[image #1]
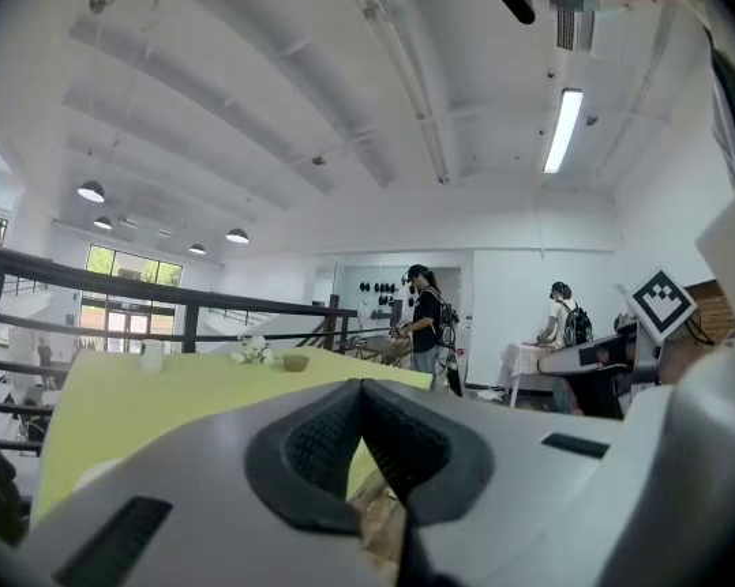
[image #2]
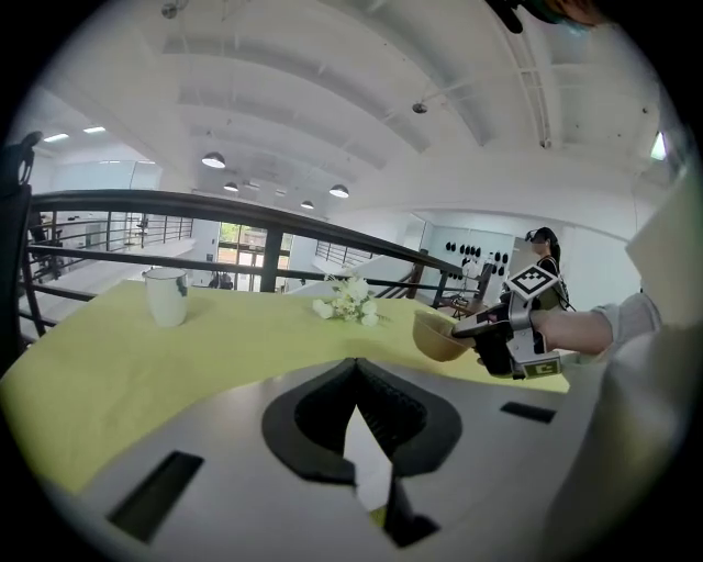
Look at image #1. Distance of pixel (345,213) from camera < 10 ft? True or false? False
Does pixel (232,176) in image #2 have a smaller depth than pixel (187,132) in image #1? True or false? False
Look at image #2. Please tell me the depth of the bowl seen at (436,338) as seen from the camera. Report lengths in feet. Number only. 0.8
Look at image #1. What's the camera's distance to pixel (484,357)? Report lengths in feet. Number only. 9.1
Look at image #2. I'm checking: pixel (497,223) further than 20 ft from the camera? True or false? False
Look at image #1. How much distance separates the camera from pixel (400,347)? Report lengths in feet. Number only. 6.0
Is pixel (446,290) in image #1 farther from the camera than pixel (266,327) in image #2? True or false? True
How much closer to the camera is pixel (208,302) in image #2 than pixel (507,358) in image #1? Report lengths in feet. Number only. 7.3
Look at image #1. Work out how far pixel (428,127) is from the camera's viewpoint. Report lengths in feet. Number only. 6.8
